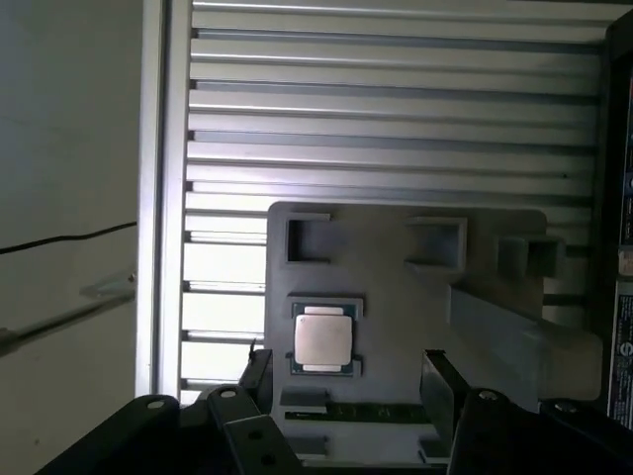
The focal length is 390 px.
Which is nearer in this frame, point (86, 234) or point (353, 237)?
point (353, 237)

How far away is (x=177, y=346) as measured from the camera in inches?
12.28

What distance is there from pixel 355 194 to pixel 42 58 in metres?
1.24

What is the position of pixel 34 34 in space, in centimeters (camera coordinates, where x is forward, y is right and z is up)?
(110.5, -80.8, 59.4)

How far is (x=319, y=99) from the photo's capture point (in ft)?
1.00

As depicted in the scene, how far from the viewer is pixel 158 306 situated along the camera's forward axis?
0.31 metres

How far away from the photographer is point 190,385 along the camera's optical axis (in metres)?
0.31

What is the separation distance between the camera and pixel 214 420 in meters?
0.10

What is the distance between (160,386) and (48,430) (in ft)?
3.82

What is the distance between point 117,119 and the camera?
111.2 cm

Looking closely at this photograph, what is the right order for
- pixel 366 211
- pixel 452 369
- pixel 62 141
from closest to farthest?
pixel 452 369 < pixel 366 211 < pixel 62 141

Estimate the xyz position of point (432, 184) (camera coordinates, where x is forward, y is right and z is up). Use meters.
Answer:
(0.307, 0.091, 0.045)

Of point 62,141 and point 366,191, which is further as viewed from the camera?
point 62,141

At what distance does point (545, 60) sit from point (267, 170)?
233 mm

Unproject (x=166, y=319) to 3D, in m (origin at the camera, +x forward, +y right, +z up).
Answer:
(0.311, -0.120, -0.061)

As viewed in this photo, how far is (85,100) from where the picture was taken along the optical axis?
111.1 cm

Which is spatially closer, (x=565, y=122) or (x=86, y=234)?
(x=565, y=122)

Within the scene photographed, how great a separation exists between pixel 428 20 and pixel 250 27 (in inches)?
5.46

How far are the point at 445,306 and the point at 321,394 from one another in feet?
0.39

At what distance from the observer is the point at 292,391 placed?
0.998 feet

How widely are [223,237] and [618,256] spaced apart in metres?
0.30

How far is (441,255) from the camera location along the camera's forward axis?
0.30 m

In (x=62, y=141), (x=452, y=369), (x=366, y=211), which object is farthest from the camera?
(x=62, y=141)
